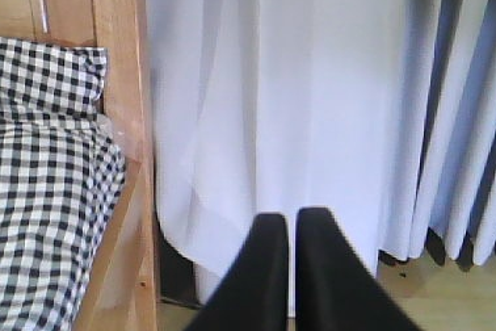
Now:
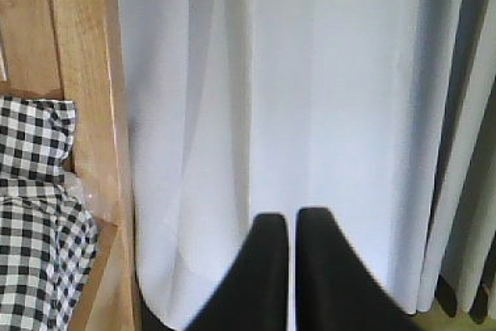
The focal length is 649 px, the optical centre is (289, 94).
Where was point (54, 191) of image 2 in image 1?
[89, 125]
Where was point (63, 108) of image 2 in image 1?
[96, 54]
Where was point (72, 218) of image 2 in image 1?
[104, 149]
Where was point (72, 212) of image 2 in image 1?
[104, 144]
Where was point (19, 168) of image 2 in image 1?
[58, 105]
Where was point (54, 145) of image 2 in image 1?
[88, 86]
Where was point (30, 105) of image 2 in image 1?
[68, 52]
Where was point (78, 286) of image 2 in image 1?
[111, 204]
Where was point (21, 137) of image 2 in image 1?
[60, 78]
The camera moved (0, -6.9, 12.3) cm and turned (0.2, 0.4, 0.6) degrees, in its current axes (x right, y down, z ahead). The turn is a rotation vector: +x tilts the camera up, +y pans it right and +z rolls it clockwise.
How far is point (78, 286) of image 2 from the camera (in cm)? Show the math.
Same point in image 1: (111, 204)
Lens distortion: small
Without the rotation = (111, 204) rotated by (-0.2, -0.4, -0.6) degrees = (107, 208)
Shift in y = 208 - 286 = -78 px
Pixels from centre = 208 - 94 = 114 px
Depth = (focal length · move down - pixels from centre · move ahead) / shift = (649 · (-6.9) - 114 · 12.3) / (-78) = (-4478.1 - 1402.2) / (-78) = -5880.3 / (-78) = 75.4 cm
